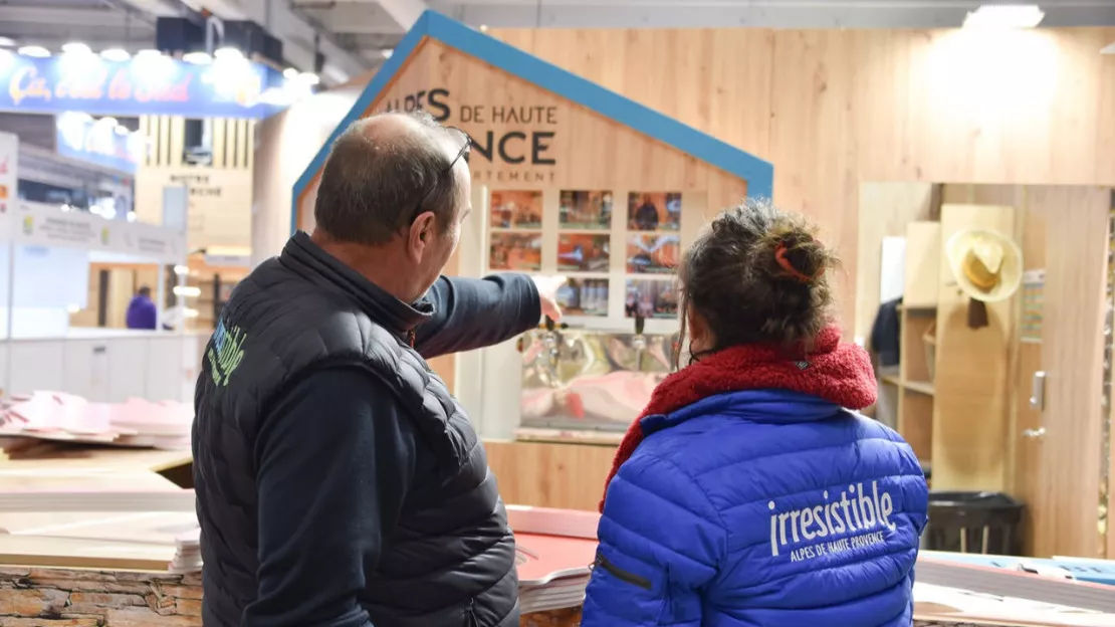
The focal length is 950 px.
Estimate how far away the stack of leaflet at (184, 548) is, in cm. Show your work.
Opposite edges: (185, 532), (185, 573)
Real size ≈ 8.5 cm
Size in the image = 573 - 532 = 41 px
Distance = focal length · real size / size in the image = 950 · 8.5 / 41 = 197.0 cm
